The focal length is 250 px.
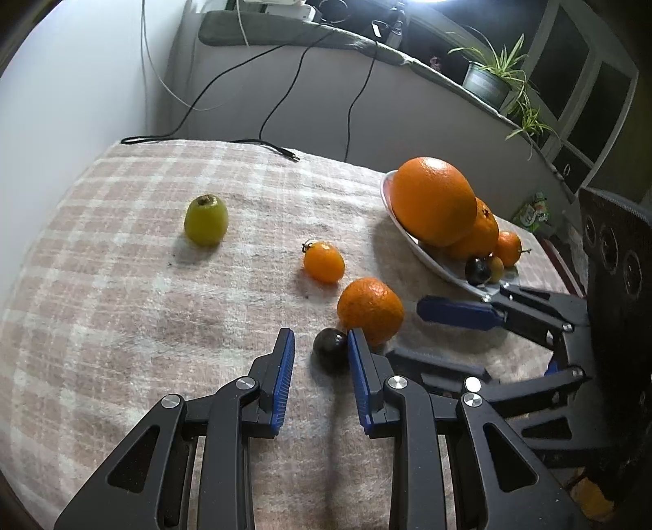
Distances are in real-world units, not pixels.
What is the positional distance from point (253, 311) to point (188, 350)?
45 millimetres

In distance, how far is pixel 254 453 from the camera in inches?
3.60

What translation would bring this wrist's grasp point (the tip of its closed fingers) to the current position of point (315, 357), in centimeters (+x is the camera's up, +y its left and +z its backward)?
(-1.4, 0.3, -0.5)

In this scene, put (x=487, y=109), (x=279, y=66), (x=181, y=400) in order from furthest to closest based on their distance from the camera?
(x=487, y=109), (x=279, y=66), (x=181, y=400)

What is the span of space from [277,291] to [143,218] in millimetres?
122

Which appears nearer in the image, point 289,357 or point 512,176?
point 289,357

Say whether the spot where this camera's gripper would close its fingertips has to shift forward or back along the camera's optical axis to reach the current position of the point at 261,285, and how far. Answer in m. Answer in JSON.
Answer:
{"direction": "forward", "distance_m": 0.025}

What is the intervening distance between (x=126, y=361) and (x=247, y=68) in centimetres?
52.3

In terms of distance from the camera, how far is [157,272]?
135 millimetres

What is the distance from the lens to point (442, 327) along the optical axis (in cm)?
17.8

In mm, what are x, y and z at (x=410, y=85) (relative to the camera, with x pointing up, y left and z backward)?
(418, -200, -423)

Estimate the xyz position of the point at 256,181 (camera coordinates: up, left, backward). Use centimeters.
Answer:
(8.6, 6.2, -22.4)

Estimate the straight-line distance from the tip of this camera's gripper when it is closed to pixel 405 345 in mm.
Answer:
65

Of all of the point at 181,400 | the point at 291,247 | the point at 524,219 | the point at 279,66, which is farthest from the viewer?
the point at 524,219

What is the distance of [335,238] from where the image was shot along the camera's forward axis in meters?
0.204

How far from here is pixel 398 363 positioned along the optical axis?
11.8 cm

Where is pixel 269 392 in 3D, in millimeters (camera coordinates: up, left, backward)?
(-41, 18, -77)

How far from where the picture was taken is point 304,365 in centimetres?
13.0

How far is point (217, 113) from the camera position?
0.427 metres

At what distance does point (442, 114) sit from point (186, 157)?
584 millimetres

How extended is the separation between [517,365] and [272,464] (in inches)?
8.79

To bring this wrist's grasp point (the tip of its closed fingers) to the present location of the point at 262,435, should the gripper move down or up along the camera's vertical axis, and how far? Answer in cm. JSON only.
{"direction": "down", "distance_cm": 2.0}

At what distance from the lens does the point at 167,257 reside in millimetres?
144

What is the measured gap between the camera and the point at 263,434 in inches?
2.69

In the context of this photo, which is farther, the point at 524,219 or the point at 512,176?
the point at 524,219

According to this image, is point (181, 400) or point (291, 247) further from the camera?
point (291, 247)

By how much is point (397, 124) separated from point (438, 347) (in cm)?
54.1
